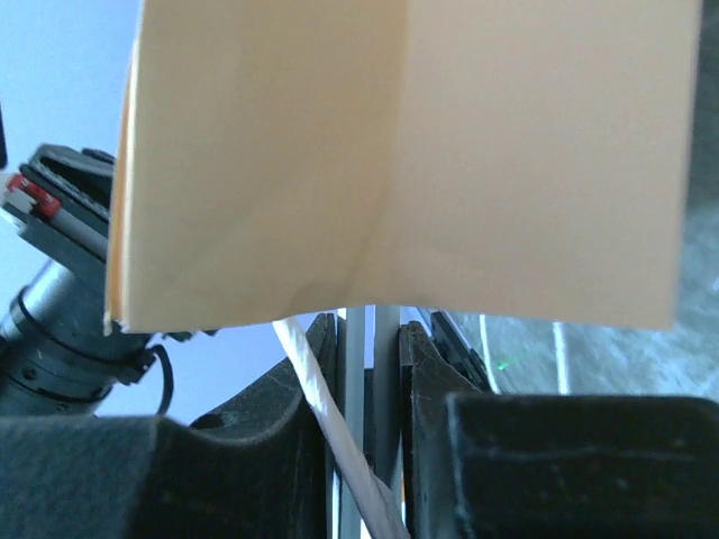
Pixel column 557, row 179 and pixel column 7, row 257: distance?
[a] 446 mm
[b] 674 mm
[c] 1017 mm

b

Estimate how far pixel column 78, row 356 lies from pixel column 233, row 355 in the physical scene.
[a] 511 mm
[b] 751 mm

a

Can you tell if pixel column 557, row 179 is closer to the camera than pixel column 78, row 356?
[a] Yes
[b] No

a

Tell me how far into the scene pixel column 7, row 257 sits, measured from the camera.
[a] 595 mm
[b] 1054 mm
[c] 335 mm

a

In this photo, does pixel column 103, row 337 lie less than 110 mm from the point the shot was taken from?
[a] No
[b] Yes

a

